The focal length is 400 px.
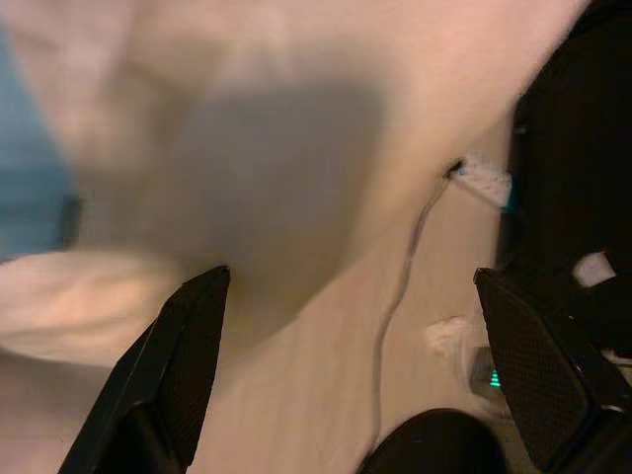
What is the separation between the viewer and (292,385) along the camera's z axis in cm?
54.0

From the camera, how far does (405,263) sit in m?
0.636

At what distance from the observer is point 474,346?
675mm

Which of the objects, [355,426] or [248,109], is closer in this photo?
[248,109]

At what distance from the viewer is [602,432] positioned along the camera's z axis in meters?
0.065

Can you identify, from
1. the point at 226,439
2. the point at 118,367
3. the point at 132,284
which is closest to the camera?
the point at 118,367

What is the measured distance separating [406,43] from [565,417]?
0.267 ft

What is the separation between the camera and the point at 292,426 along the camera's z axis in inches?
21.00

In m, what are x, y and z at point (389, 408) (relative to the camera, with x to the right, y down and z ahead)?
(0.114, 0.265, 0.601)

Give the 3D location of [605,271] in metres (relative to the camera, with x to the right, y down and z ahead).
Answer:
(0.419, 0.055, 0.568)

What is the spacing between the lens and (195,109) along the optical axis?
9.6 centimetres

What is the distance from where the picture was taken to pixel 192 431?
7.4 cm

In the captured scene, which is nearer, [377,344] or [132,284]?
[132,284]

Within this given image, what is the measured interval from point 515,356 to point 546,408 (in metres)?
0.013

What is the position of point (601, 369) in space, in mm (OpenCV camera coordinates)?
(49, 23, 68)

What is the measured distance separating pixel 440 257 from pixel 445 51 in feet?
1.999

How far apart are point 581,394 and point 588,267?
2.092 ft

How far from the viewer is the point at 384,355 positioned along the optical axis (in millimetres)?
606

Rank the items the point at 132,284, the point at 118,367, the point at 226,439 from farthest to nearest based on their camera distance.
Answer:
the point at 226,439, the point at 132,284, the point at 118,367

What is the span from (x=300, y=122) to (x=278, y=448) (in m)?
0.528

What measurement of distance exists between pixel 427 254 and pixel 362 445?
30.7 centimetres

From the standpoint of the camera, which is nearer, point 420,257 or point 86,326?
point 86,326

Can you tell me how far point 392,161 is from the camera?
104mm
